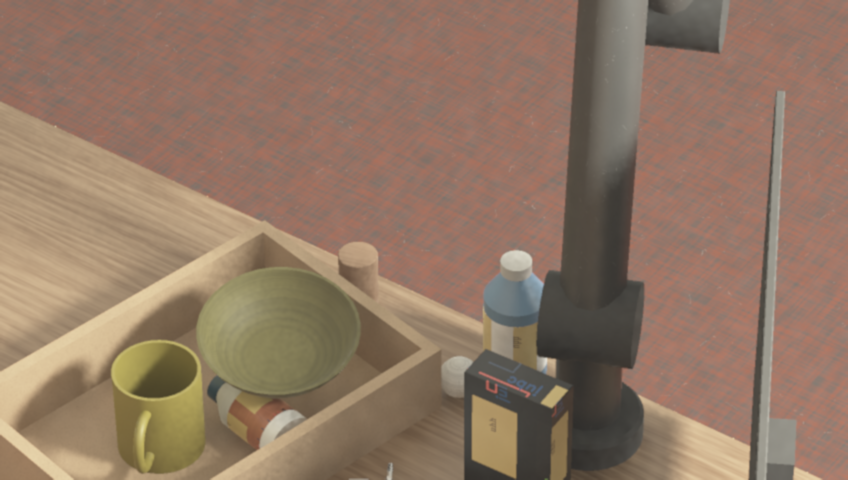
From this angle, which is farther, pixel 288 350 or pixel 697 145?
pixel 697 145

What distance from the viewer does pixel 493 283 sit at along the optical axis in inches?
131.89

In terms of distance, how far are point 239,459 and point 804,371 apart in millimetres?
1378

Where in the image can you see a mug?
(158, 406)

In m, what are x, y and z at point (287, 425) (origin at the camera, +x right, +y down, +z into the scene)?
(-0.128, 0.174, 3.289)

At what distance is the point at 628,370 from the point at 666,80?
24.27 inches

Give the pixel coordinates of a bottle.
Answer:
(513,311)

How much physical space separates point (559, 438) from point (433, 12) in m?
2.02

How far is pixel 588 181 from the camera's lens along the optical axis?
10.362 ft

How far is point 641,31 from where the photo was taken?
10.177ft

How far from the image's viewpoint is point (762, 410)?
9.028 ft

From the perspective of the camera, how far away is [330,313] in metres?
3.37

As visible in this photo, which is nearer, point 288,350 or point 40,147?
point 288,350

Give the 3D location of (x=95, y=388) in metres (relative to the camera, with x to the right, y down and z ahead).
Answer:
(-0.319, 0.144, 3.402)

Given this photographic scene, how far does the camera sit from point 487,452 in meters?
3.22

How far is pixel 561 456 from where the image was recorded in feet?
10.47

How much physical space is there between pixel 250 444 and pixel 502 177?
1.57 metres

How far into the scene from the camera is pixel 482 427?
320.0 centimetres

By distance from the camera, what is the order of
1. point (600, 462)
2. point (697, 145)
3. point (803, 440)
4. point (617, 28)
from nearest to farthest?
1. point (617, 28)
2. point (600, 462)
3. point (803, 440)
4. point (697, 145)
